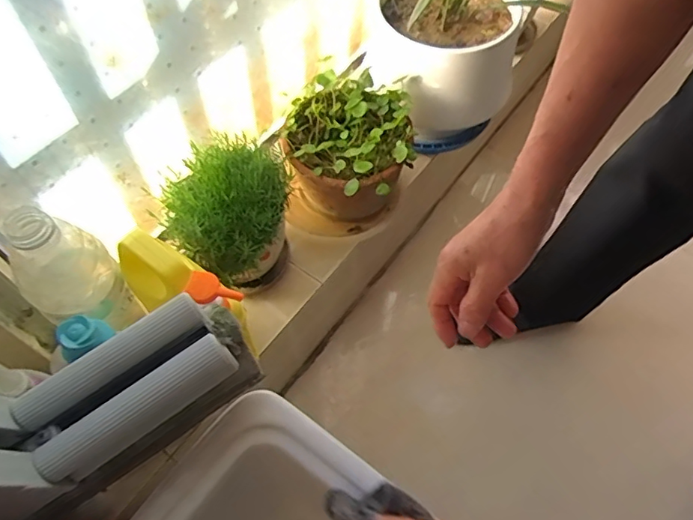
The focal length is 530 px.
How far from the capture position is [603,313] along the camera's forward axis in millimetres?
978

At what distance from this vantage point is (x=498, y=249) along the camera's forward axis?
39.3cm

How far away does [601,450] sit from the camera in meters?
0.926

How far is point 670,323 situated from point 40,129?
3.459ft

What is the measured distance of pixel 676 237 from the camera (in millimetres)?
674

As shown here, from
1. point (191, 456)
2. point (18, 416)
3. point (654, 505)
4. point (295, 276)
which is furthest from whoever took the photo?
point (654, 505)

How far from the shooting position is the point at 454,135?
2.876ft

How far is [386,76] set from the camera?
0.782m

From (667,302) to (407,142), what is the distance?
2.080 ft

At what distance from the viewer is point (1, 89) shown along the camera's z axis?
486mm

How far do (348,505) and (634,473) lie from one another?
790 millimetres

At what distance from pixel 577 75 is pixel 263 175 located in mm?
394

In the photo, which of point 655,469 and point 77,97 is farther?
point 655,469

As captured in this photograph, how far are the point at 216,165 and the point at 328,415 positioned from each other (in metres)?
0.463

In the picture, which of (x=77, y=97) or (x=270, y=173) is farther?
(x=270, y=173)

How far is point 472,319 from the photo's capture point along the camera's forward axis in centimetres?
42.4

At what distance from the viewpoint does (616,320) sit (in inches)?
38.72

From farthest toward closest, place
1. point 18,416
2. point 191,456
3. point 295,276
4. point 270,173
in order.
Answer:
1. point 295,276
2. point 270,173
3. point 191,456
4. point 18,416

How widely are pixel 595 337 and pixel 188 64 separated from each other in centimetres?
83.0

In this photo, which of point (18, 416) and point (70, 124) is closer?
point (18, 416)

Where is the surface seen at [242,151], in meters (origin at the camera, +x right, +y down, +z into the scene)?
(-0.136, -0.141, 0.685)

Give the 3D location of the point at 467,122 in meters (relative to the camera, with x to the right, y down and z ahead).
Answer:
(0.193, -0.220, 0.843)

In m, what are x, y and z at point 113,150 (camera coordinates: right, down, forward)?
(-0.277, -0.130, 0.624)
